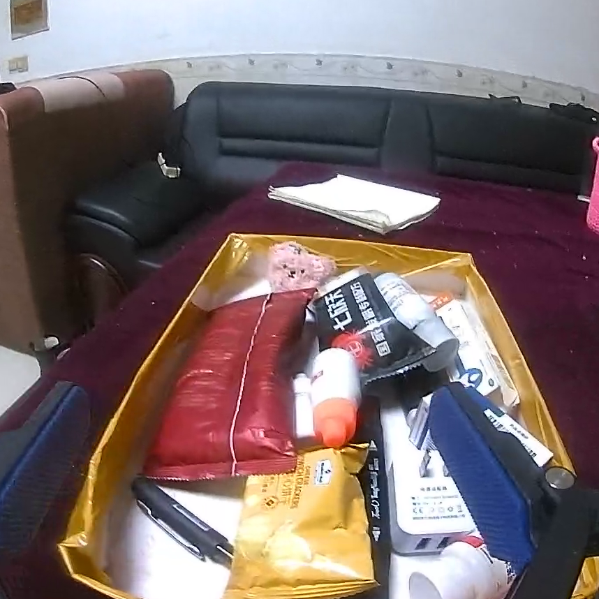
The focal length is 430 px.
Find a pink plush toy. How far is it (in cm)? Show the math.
Location: (298, 267)
Edge pixels: (267, 267), (336, 264)
Size in the image = √((336 − 267)² + (267 − 264)²) = 69 px
Physical size ≈ 5.7 cm
Depth = focal length × physical size ÷ size in the image = 430 × 5.7 ÷ 69 = 35.5 cm
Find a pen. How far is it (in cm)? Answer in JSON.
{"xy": [179, 520], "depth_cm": 16.7}
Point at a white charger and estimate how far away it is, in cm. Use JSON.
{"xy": [434, 499], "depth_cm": 15.7}
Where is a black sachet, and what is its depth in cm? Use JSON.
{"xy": [368, 335], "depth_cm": 24.8}
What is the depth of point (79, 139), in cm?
125.8
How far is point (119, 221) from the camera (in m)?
1.23
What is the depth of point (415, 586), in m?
0.13
